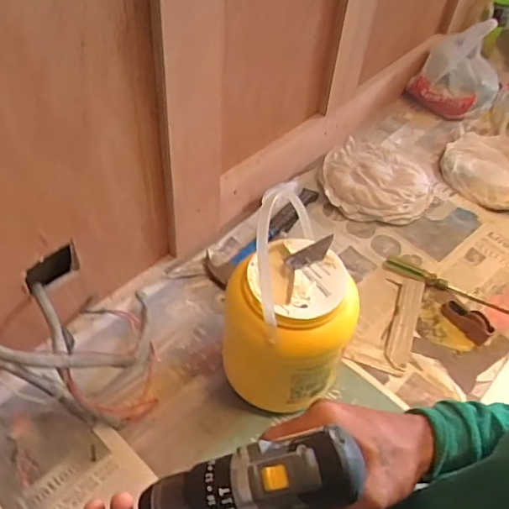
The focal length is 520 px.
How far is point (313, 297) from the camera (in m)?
0.580
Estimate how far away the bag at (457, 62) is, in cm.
106.3
